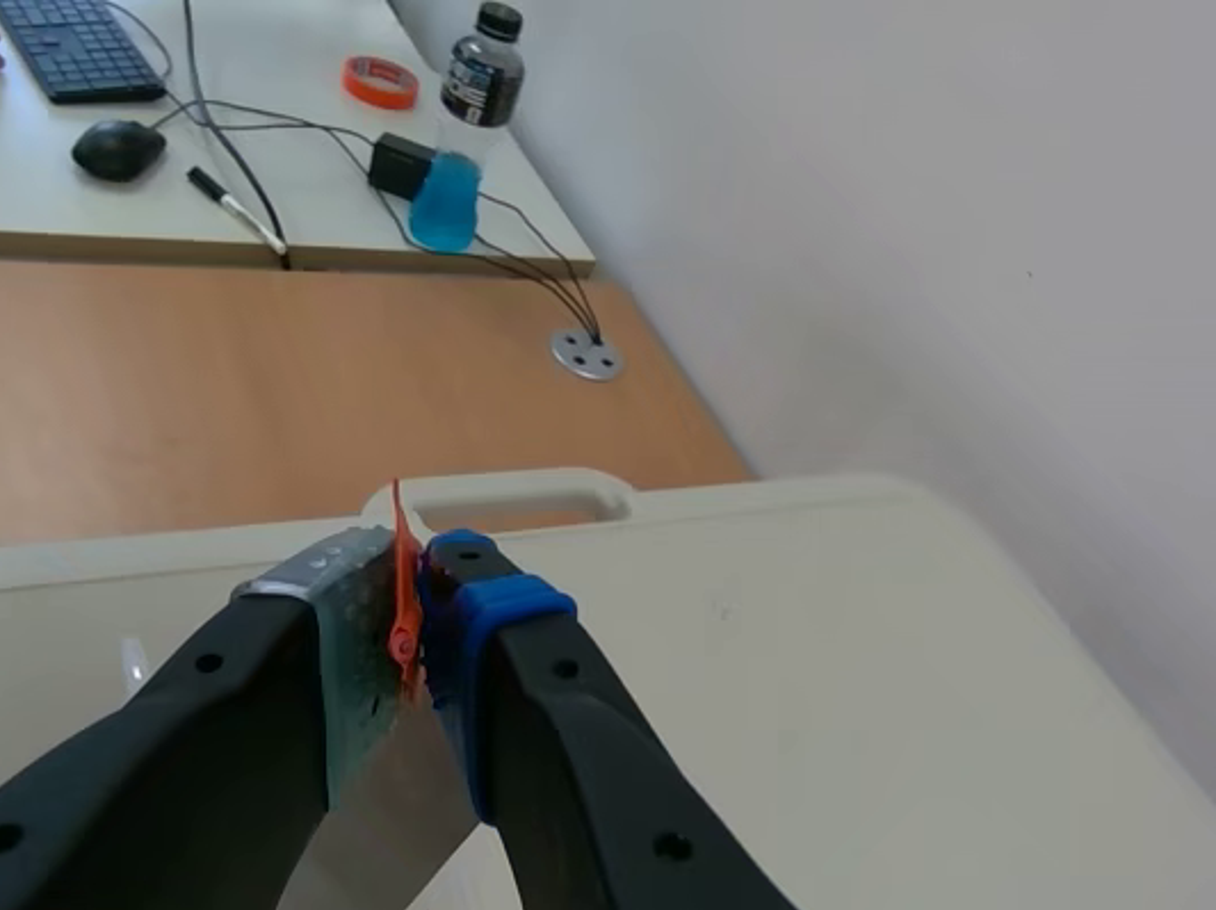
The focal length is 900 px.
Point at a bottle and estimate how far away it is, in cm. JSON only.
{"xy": [489, 69], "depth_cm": 76.0}
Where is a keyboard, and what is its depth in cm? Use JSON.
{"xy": [78, 51], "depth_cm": 89.2}
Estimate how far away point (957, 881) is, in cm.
33.0
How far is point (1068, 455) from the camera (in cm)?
57.5
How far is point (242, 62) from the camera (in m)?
1.009
